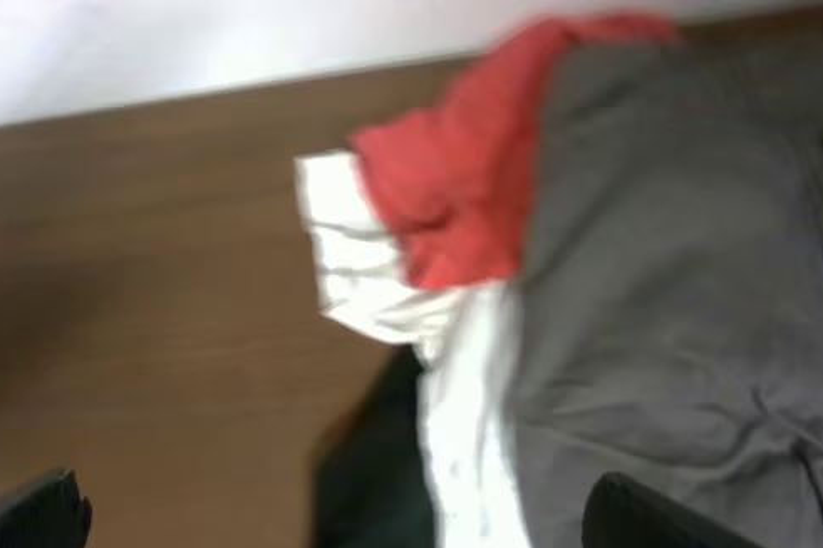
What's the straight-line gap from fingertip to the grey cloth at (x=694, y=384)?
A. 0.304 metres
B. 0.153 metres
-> A. 0.304 metres
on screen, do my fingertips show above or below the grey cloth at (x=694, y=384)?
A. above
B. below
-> B. below
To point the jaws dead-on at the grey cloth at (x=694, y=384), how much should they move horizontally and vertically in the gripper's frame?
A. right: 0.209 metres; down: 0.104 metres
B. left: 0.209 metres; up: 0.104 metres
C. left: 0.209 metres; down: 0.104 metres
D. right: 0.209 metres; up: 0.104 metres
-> A. right: 0.209 metres; down: 0.104 metres
